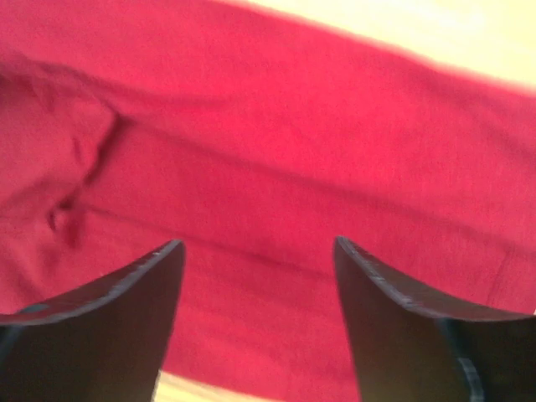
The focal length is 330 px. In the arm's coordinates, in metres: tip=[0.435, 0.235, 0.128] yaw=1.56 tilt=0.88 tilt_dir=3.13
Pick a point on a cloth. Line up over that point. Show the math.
Cloth: pixel (246, 134)
Going straight down, the gripper lands at: (263, 230)
Offset right in the image ≈ -0.011 m
Offset up in the image ≈ 0.069 m
Image right, in the arm's axes = (cos(yaw), sin(yaw)) = (cos(1.56), sin(1.56)) = (0.011, 1.000)
Image up, in the arm's axes = (-sin(yaw), cos(yaw)) = (-1.000, 0.011)
Move = offset right × image right + offset up × image up = -0.011 × (0.011, 1.000) + 0.069 × (-1.000, 0.011) = (-0.069, -0.010) m
Target = tip + move = (0.435, 0.235) + (-0.069, -0.010) = (0.366, 0.225) m
Length of the move = √((-0.069)² + (-0.010)²) = 0.070 m
Lined up to begin with (within 0.02 m)? 0.070 ≥ 0.02, so no
